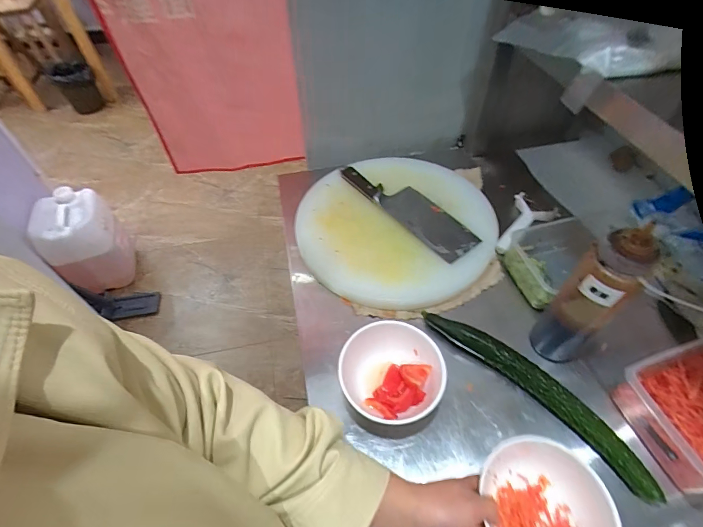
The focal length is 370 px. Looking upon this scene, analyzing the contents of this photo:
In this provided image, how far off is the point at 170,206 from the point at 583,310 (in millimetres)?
2064

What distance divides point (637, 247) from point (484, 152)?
1.752 ft

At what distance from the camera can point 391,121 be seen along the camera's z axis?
100.5 centimetres

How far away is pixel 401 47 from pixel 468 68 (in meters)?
0.290

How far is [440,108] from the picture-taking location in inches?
39.74

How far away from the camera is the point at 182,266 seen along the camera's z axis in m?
1.761

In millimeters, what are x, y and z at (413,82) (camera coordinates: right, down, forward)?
(138, -403, 829)

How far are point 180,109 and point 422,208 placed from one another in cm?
58.5

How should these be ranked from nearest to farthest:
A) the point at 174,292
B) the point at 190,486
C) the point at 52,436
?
1. the point at 52,436
2. the point at 190,486
3. the point at 174,292

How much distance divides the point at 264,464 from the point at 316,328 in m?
0.298

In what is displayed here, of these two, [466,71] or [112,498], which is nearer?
[112,498]

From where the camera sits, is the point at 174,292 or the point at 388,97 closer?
the point at 388,97

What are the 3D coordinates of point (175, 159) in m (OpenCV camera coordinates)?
(-0.451, -0.266, 0.955)

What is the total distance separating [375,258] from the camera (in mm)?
654

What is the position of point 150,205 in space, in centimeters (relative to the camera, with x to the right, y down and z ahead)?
(-110.1, -31.6, 204.2)

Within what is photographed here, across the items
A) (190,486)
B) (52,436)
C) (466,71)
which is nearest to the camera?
(52,436)

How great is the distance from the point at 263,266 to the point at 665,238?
1.381m

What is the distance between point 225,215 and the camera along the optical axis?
1959 mm

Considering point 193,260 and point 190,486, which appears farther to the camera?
point 193,260

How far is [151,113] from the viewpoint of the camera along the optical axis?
2.860ft

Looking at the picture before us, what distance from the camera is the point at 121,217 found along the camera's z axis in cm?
198.4

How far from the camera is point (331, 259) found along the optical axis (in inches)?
26.09

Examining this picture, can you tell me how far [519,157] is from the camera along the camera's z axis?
87.6 centimetres
